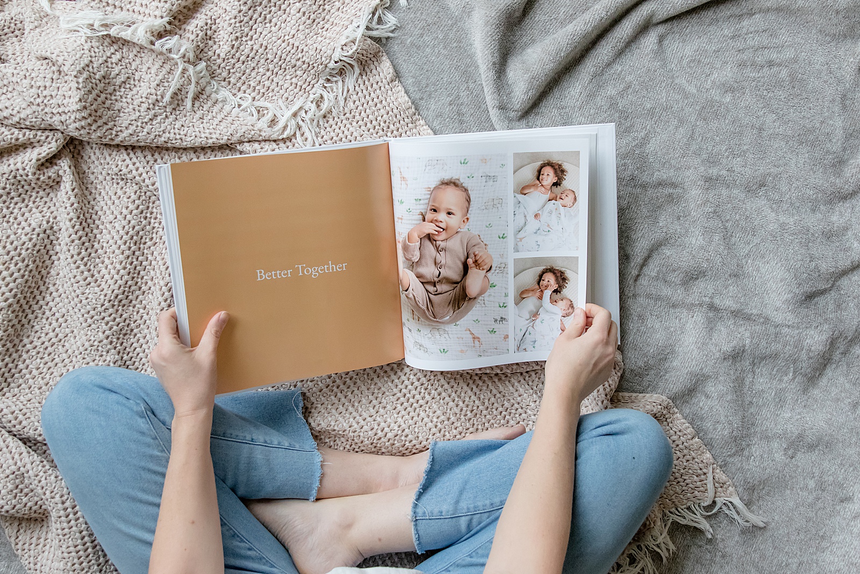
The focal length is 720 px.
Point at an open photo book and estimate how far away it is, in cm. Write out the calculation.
Pixel: (391, 249)
Edge pixels: (171, 273), (615, 225)
Size in pixels = sqrt((615 - 171)**2 + (273 - 225)**2) = 447 px
Physical size ~ 50.8 cm
Depth = focal length * physical size / size in pixels = 720 * 50.8 / 447 = 81.8 cm
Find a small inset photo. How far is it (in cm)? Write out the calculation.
Pixel: (546, 202)
Edge pixels: (544, 250), (547, 151)
Size in pixels = sqrt((547 - 544)**2 + (250 - 151)**2) = 99 px
Physical size ~ 11.2 cm
Depth = focal length * physical size / size in pixels = 720 * 11.2 / 99 = 81.5 cm
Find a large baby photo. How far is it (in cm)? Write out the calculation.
Pixel: (453, 254)
Edge pixels: (448, 156), (457, 359)
Size in pixels = sqrt((457 - 448)**2 + (359 - 156)**2) = 203 px
Physical size ~ 23.2 cm
Depth = focal length * physical size / size in pixels = 720 * 23.2 / 203 = 82.3 cm
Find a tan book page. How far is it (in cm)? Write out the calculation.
Pixel: (291, 261)
Edge pixels: (248, 156), (337, 371)
Size in pixels = sqrt((337 - 248)**2 + (371 - 156)**2) = 233 px
Physical size ~ 26.4 cm
Depth = focal length * physical size / size in pixels = 720 * 26.4 / 233 = 81.6 cm
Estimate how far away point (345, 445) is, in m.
0.90
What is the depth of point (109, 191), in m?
0.88
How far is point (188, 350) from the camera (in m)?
0.77
